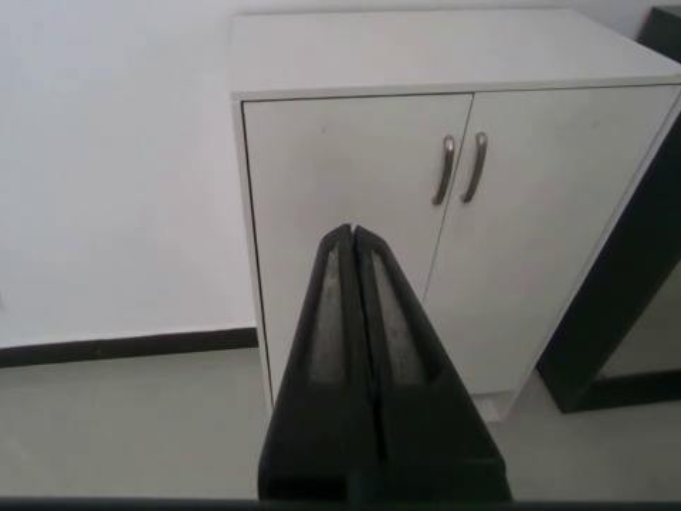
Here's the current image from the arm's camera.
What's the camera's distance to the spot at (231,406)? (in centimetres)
96.0 centimetres
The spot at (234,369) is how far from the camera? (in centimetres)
101.8 centimetres
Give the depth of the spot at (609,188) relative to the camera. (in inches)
23.2 inches
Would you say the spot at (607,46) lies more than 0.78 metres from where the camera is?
no
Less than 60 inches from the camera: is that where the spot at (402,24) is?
yes
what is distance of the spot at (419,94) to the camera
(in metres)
0.457 metres
